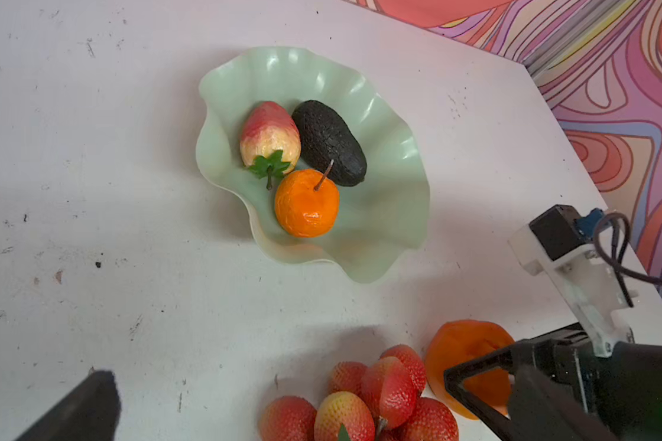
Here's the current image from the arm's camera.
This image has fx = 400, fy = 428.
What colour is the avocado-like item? It is a very dark colour, close to black.
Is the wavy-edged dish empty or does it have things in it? It has things in it.
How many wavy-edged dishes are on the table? There is one wavy-edged dish.
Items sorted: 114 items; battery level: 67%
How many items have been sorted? 114 items
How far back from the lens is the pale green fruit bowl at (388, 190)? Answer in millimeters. 408
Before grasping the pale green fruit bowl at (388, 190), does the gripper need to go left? no
